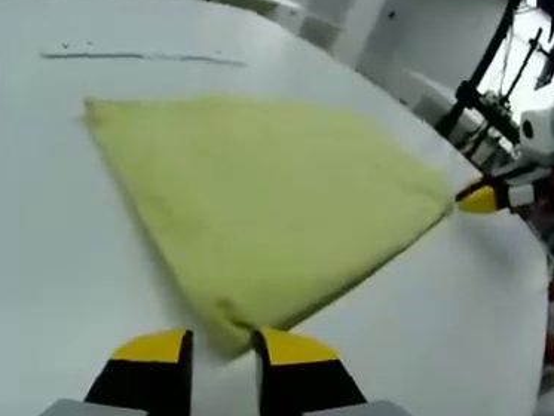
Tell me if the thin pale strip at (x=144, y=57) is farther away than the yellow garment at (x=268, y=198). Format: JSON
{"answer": true}
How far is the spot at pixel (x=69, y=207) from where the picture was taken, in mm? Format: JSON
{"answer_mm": 142}
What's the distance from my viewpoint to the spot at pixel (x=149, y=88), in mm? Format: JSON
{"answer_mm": 275}
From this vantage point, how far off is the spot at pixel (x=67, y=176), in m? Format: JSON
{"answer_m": 0.156}
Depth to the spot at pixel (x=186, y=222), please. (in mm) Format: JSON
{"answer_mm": 162}
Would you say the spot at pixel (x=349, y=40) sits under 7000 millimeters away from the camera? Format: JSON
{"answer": true}
